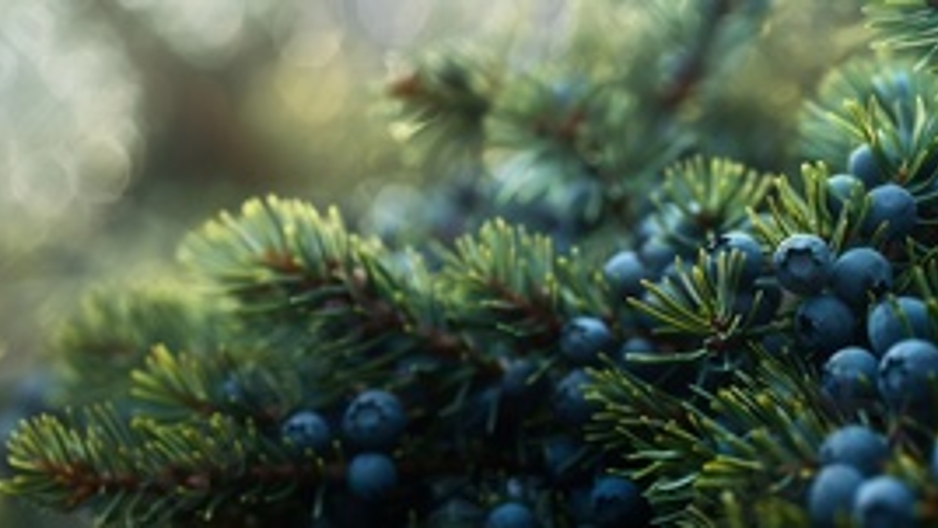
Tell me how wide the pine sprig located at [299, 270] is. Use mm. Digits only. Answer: 22
